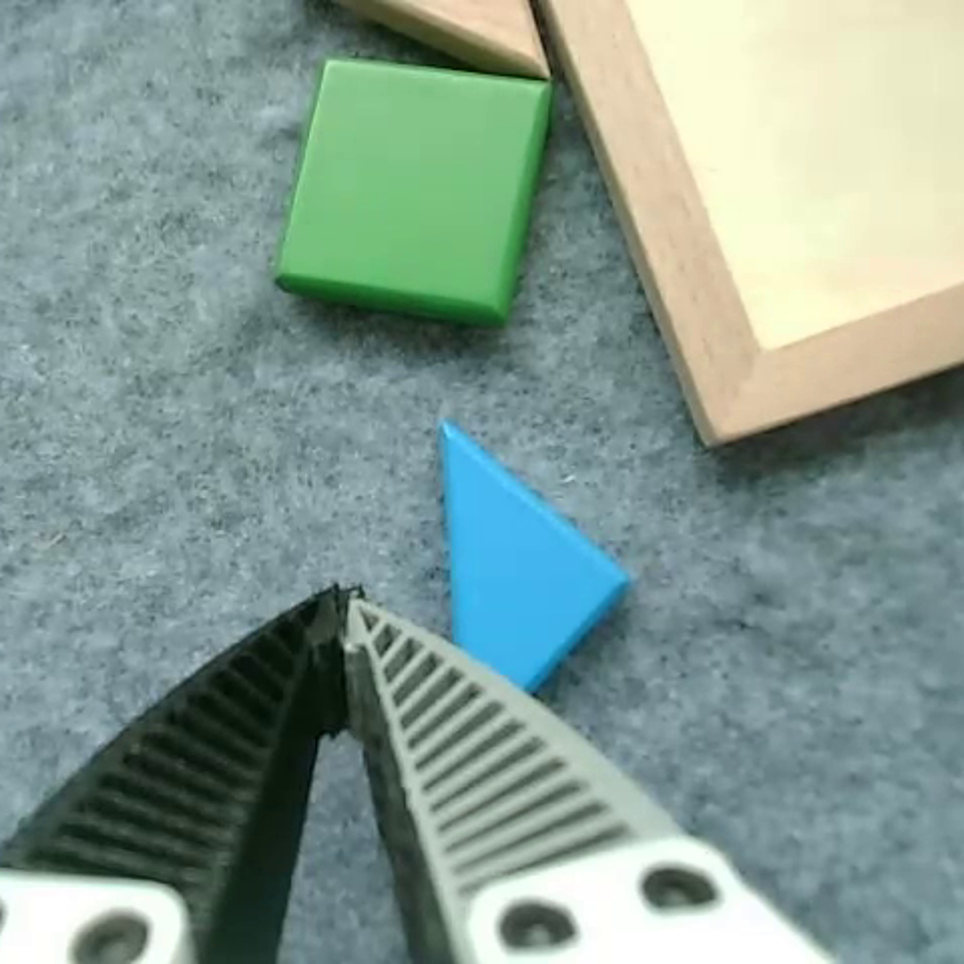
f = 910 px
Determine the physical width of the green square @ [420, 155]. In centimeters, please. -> 3.4
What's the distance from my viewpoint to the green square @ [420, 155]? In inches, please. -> 5.2
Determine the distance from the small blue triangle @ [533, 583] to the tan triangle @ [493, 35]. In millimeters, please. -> 79
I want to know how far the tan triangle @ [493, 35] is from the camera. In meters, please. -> 0.132
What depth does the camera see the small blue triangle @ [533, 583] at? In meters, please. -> 0.125
